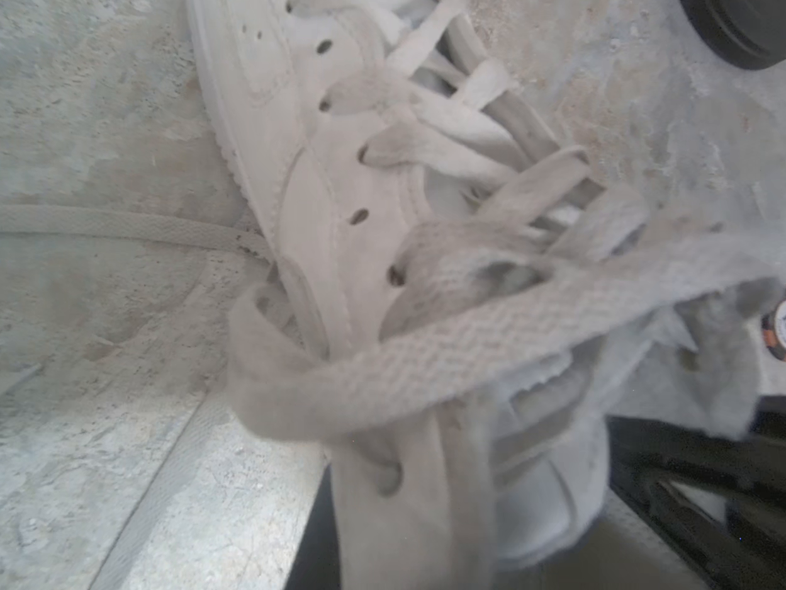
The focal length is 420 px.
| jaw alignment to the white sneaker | left by 7 millimetres and up by 80 millimetres |
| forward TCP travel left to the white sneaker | 54 millimetres |
